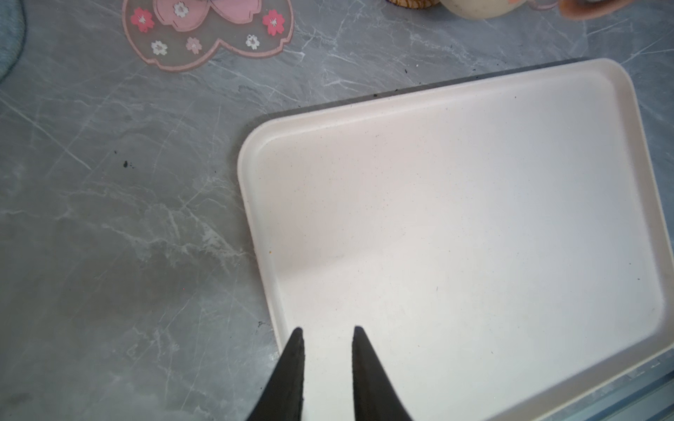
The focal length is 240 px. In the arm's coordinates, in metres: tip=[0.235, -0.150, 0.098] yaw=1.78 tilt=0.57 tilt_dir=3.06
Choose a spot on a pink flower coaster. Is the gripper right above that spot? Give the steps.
Pink flower coaster: pixel (176, 31)
Going straight down, the gripper lands at: (305, 288)
Offset right in the picture ~ -0.095 m
Offset up in the picture ~ 0.175 m
Picture right, in the arm's axes = (cos(yaw), sin(yaw)) = (cos(1.78), sin(1.78)) = (-0.208, 0.978)
Picture up, in the arm's axes = (-sin(yaw), cos(yaw)) = (-0.978, -0.208)
Move = offset right * picture right + offset up * picture up = -0.095 * (-0.208, 0.978) + 0.175 * (-0.978, -0.208) = (-0.151, -0.129) m
Target = tip + move = (0.235, -0.150) + (-0.151, -0.129) = (0.084, -0.279) m
Length of the move = sqrt((-0.151)**2 + (-0.129)**2) = 0.199 m
Lined up (within 0.02 m)? 0.199 >= 0.02, so no
